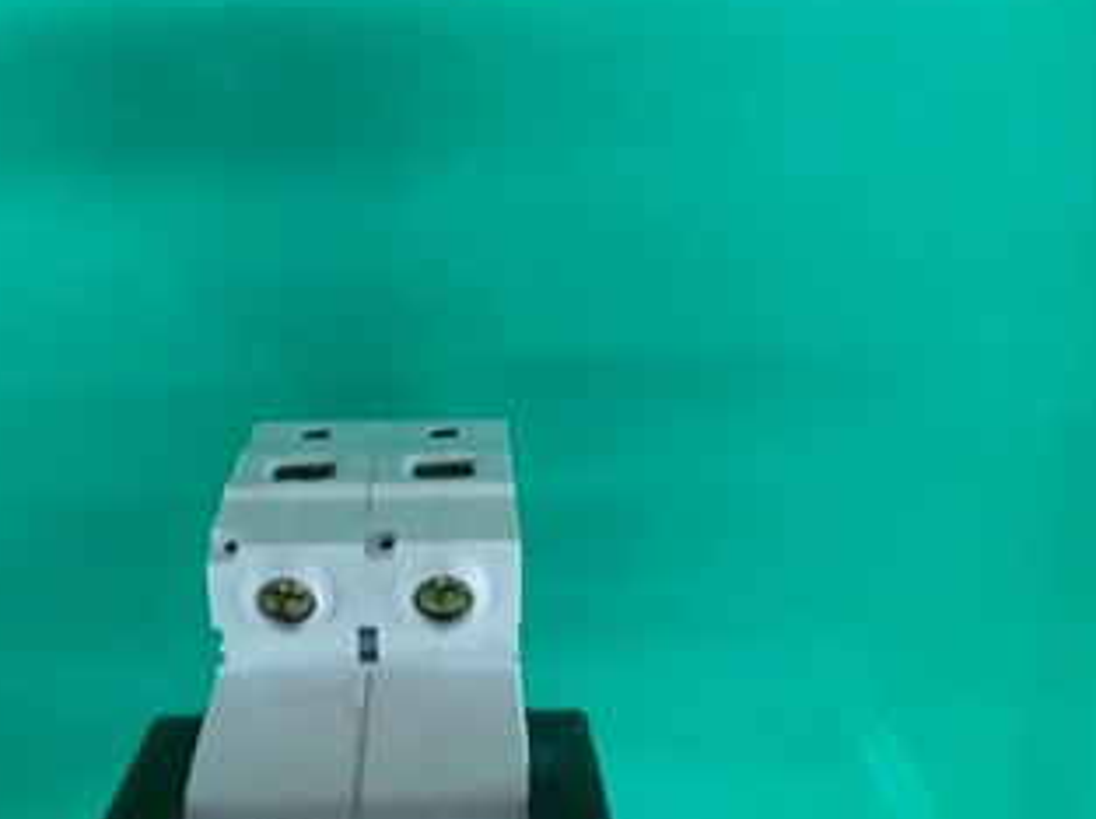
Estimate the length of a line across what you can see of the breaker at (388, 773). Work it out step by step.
Physical size ≈ 3.5 cm
Opposite edges: (194, 773), (526, 773)
Size in pixels = 526 - 194 = 332 px
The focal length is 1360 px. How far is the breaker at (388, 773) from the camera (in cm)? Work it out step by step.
Depth = focal length · physical size / size in pixels = 1360 · 3.5 / 332 = 14.3 cm
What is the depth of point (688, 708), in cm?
24.7
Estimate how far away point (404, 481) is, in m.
0.173
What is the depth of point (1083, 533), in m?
0.238
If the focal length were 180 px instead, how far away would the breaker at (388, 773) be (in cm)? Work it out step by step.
Depth = focal length · physical size / size in pixels = 180 · 3.5 / 332 = 1.9 cm
